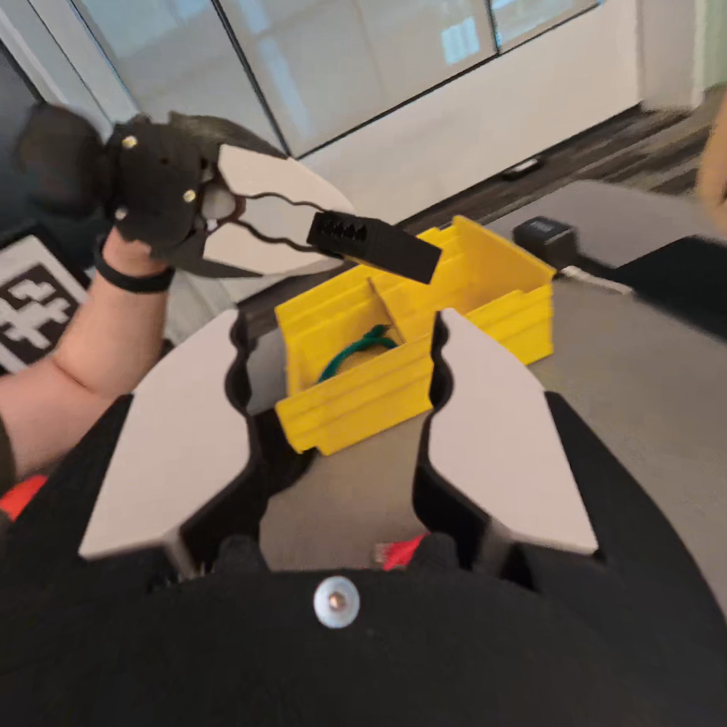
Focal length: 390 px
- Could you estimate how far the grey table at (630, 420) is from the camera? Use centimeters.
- Roughly 33.2 cm.
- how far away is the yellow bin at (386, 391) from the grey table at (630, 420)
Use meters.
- 0.203 m
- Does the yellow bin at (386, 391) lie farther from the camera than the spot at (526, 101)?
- no
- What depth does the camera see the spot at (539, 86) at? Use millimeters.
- About 2552 mm.
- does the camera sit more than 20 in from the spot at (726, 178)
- no
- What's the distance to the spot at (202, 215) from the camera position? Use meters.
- The spot at (202, 215) sits about 0.243 m away.
